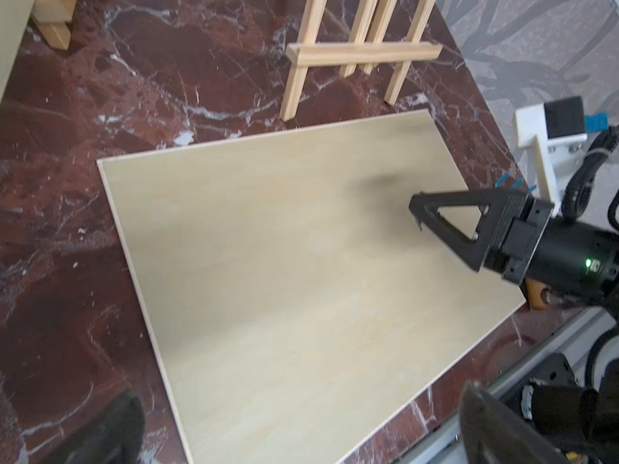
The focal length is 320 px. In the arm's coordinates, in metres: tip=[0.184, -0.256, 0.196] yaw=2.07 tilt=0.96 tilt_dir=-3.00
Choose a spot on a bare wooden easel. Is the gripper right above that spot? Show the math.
Bare wooden easel: at (365, 51)
Going straight down, the gripper lands at: (197, 384)
Gap right in the picture ≈ 0.125 m
Gap up in the picture ≈ 0.302 m
Picture right, in the arm's axes = (cos(yaw), sin(yaw)) = (cos(2.07), sin(2.07)) = (-0.479, 0.878)
Picture up, in the arm's axes = (-sin(yaw), cos(yaw)) = (-0.878, -0.479)
Move = gap right · picture right + gap up · picture up = 0.125 · (-0.479, 0.878) + 0.302 · (-0.878, -0.479) = (-0.325, -0.035) m
Target = tip + move = (0.184, -0.256) + (-0.325, -0.035) = (-0.141, -0.291) m
Length of the move = √((-0.325)² + (-0.035)²) = 0.327 m
Lined up (within 0.02 m)? 0.327 ≥ 0.02, so no
